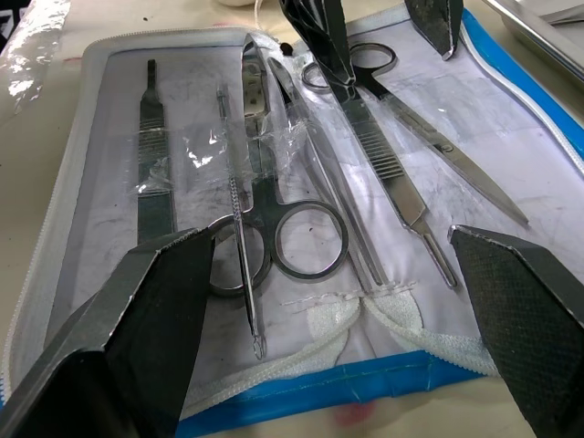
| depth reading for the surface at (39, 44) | 191 millimeters |
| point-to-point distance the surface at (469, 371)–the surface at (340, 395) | 31 millimeters |
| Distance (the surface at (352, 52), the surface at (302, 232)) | 106 millimeters |
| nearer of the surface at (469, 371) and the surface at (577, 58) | the surface at (469, 371) |
